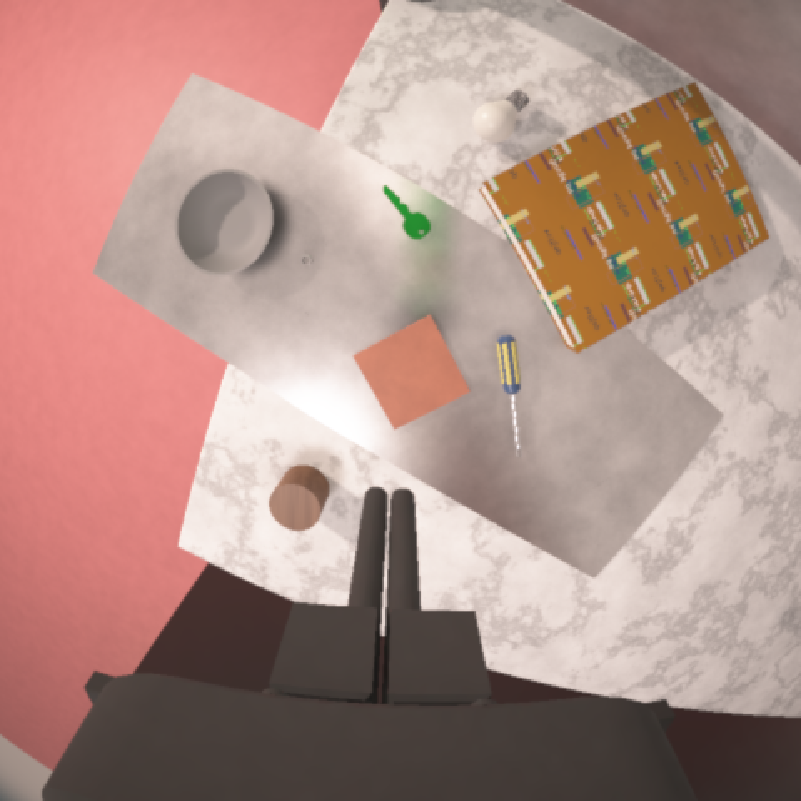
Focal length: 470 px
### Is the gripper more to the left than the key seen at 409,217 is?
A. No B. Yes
B. Yes

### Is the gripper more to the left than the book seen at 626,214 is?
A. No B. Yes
B. Yes

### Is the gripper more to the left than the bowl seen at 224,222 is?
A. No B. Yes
A. No

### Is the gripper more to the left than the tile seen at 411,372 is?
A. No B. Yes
B. Yes

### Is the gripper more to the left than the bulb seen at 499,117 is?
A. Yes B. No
A. Yes

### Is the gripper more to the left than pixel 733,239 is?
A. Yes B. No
A. Yes

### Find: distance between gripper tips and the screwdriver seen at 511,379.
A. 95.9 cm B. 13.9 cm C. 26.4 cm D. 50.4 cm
C. 26.4 cm

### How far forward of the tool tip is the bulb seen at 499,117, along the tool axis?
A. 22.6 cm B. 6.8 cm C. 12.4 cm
A. 22.6 cm

